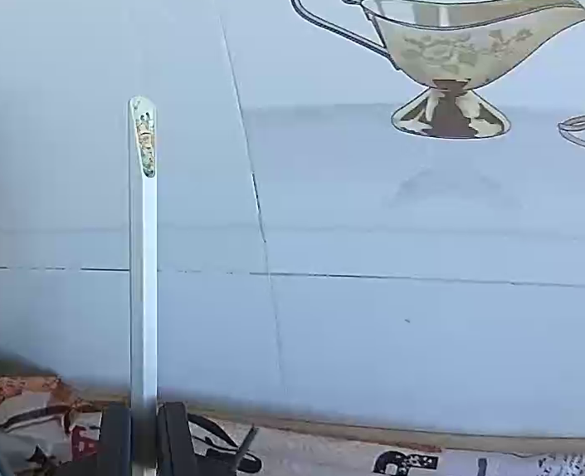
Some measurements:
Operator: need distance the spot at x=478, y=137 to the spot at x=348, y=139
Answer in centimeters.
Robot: Approximately 6.3 cm.
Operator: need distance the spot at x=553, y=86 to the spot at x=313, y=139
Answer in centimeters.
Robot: Approximately 12.0 cm.
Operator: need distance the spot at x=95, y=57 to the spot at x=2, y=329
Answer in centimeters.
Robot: Approximately 25.5 cm.
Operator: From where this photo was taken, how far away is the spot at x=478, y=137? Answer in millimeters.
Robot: 226 mm from the camera.
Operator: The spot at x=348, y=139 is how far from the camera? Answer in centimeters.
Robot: Depth: 23.9 cm.
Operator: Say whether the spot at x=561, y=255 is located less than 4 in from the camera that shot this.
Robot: no
